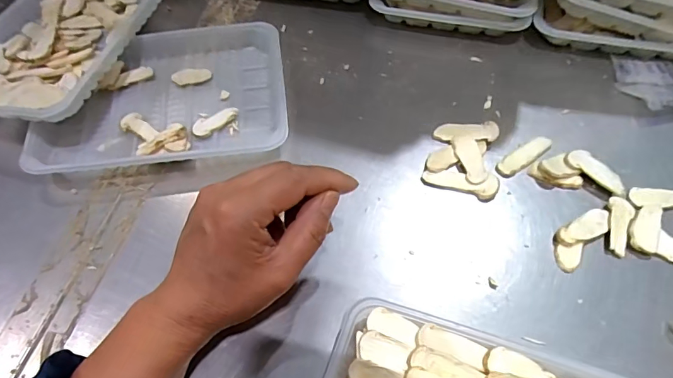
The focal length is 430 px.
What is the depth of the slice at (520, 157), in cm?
37.8
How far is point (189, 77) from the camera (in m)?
0.431
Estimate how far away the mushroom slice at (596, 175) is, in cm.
36.5
